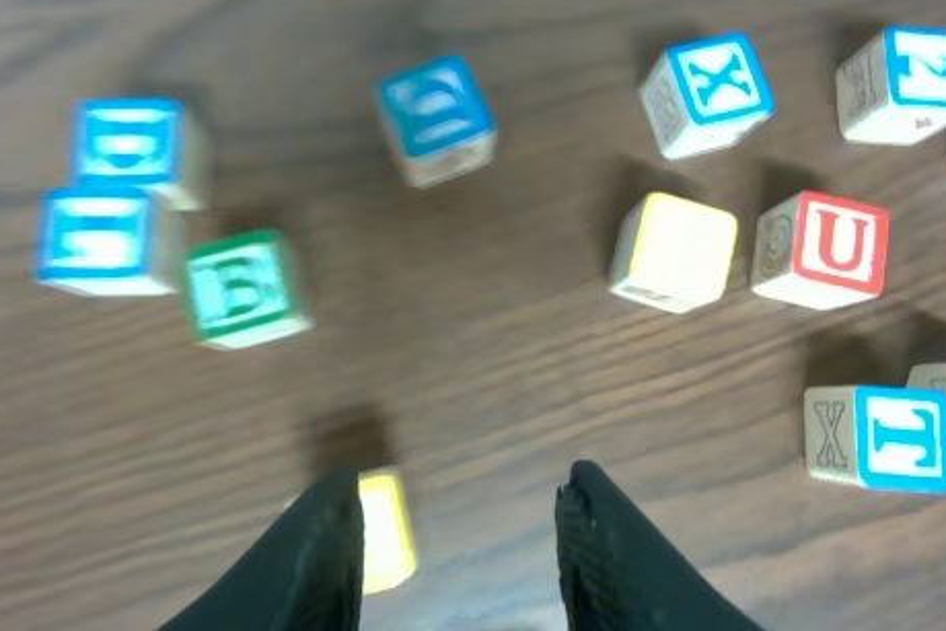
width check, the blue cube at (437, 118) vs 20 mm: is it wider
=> Yes.
